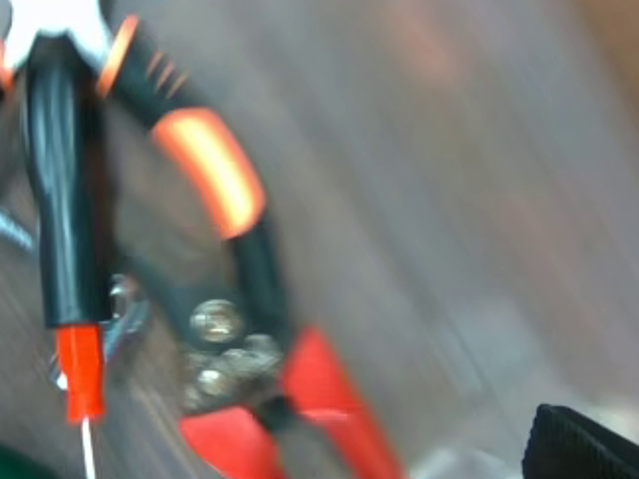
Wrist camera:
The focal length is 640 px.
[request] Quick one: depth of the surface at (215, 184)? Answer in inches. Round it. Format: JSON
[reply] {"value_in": 7}
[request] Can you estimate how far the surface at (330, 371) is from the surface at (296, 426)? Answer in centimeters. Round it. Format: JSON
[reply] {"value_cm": 2}
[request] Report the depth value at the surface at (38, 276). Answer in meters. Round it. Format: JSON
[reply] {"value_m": 0.18}
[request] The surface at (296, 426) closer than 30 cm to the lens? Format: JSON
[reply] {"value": true}
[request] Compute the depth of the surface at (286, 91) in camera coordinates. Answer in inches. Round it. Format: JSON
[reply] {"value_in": 8}
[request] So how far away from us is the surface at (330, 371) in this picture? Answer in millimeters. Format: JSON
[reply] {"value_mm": 191}
